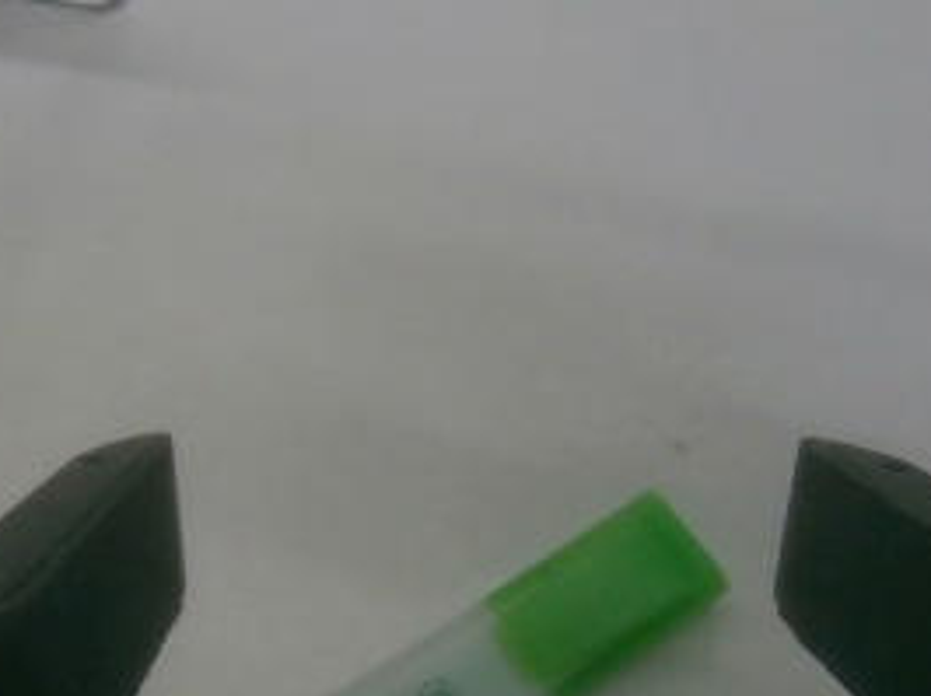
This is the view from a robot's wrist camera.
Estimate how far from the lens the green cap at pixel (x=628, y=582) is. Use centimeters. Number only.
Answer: 13.9
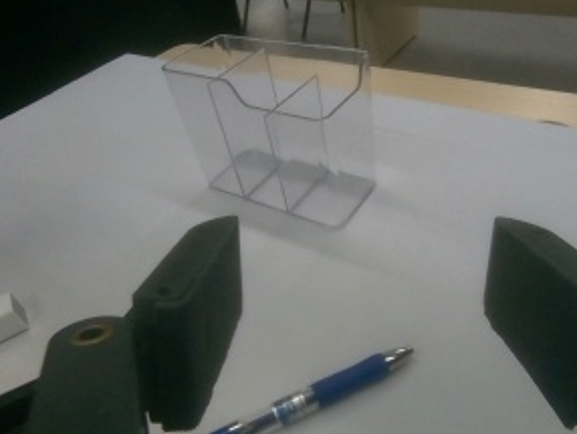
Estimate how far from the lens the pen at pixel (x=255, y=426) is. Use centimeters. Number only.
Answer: 20.2
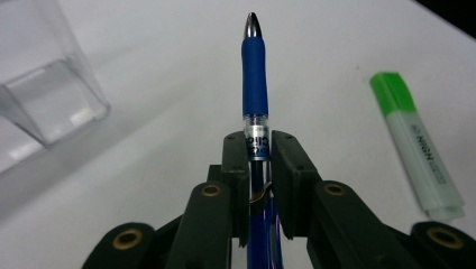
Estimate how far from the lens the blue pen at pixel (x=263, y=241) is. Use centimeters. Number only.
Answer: 8.4
